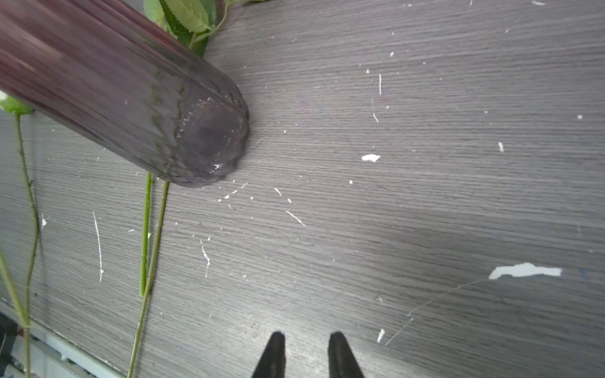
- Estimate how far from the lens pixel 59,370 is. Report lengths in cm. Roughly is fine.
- About 27 centimetres.
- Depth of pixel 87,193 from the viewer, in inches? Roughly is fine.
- About 13 inches.
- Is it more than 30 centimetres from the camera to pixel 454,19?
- No.
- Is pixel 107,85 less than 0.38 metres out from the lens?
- Yes.
